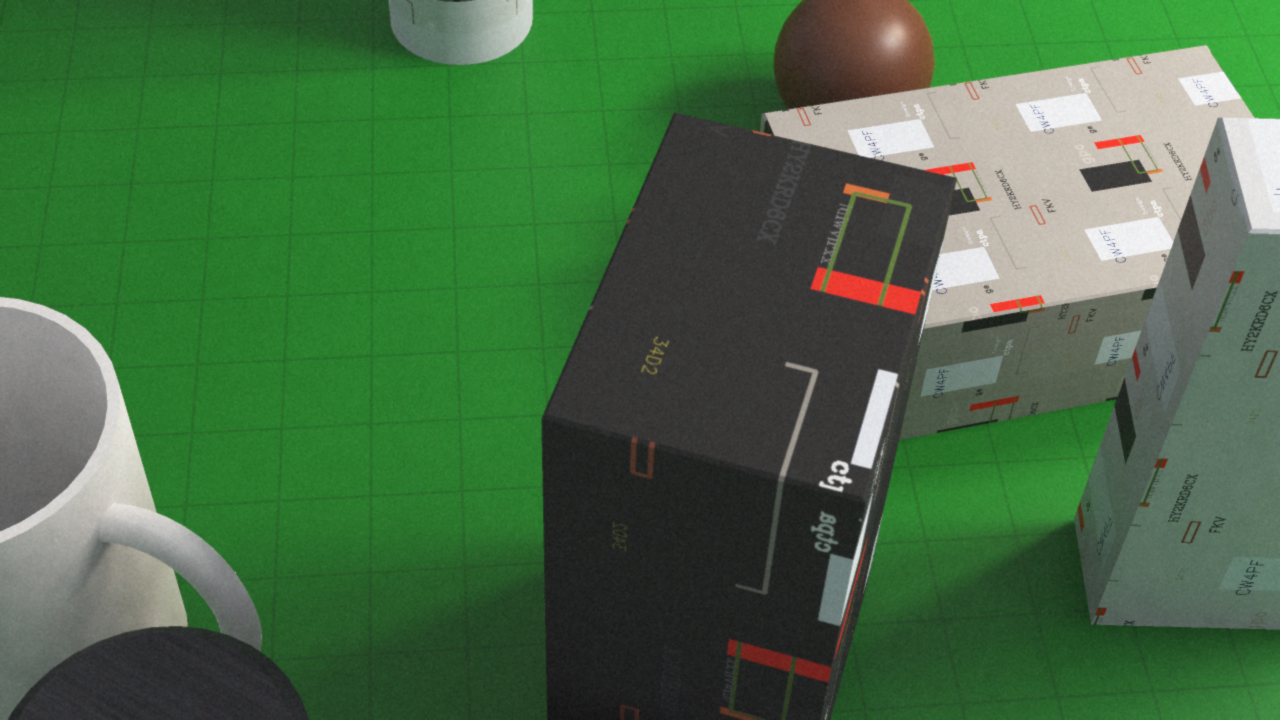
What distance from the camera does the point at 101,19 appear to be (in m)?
0.71

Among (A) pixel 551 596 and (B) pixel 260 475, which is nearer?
(A) pixel 551 596

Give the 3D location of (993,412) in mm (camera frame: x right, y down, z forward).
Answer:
(112, 17, 597)

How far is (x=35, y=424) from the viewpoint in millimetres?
519

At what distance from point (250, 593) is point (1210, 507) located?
0.27 meters

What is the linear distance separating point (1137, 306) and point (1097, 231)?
0.03m

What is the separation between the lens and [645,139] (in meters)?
0.68

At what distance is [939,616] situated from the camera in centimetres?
55.5

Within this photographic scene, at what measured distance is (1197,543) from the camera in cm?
52.1

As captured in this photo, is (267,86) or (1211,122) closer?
(1211,122)

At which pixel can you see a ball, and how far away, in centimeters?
(851, 51), 63.9 centimeters

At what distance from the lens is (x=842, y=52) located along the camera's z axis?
2.099ft

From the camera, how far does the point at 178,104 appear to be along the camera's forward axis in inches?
26.98

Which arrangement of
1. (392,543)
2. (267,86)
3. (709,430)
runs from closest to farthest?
1. (709,430)
2. (392,543)
3. (267,86)

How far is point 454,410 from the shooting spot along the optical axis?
599 millimetres

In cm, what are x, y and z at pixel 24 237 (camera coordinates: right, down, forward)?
(-20.9, -4.2, 64.1)

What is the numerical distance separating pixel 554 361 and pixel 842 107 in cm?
12.5

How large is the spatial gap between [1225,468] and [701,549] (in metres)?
0.17
